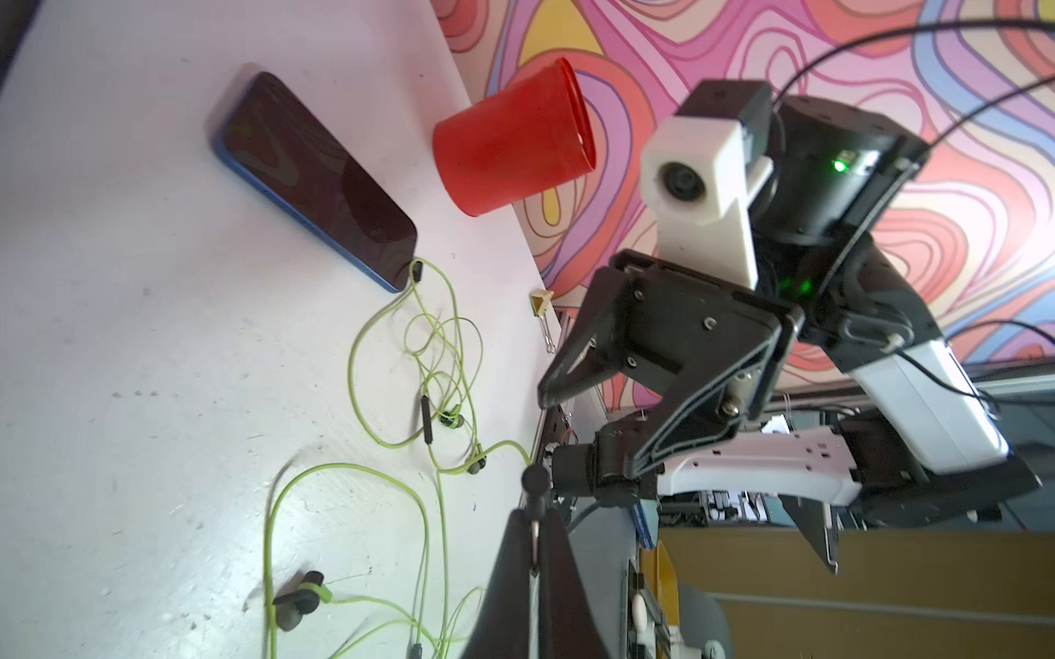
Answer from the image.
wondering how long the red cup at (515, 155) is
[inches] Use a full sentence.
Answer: A ruler laid along the red cup at (515, 155) would read about 7.2 in.
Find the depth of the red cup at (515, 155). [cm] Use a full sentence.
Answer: The camera is separated from the red cup at (515, 155) by 37.3 cm.
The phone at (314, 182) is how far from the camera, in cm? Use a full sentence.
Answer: The distance from the camera to the phone at (314, 182) is 24.9 cm.
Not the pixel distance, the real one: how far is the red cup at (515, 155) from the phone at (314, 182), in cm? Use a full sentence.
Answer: The red cup at (515, 155) and the phone at (314, 182) sit about 19.4 cm from each other.
